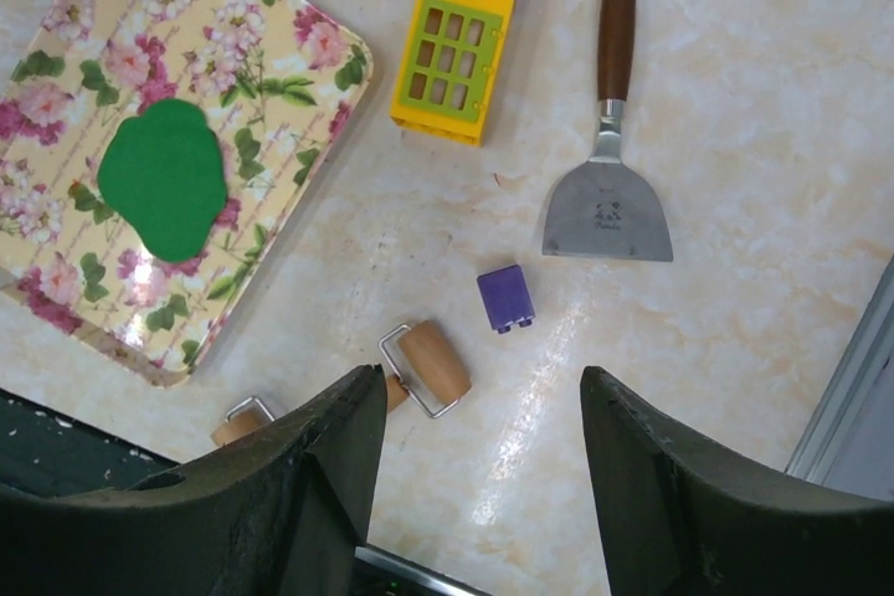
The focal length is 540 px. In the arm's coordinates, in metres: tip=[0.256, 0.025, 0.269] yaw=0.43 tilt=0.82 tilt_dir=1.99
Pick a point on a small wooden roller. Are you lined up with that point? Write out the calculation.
Small wooden roller: pixel (426, 348)
Where the gripper would land if lowered straight down: (481, 310)
Error right in the image ~ -0.038 m
Error up in the image ~ -0.025 m
Image right, in the arm's axes = (cos(yaw), sin(yaw)) = (cos(0.43), sin(0.43)) = (0.909, 0.417)
Image up, in the arm's axes = (-sin(yaw), cos(yaw)) = (-0.417, 0.909)
Move = error right * image right + error up * image up = -0.038 * (0.909, 0.417) + (-0.025) * (-0.417, 0.909) = (-0.024, -0.039) m
New position = tip + move = (0.256, 0.025) + (-0.024, -0.039) = (0.232, -0.014) m
Length of the move = sqrt((-0.024)**2 + (-0.039)**2) = 0.046 m
Lined up (within 0.02 m)? 0.046 >= 0.02, so no
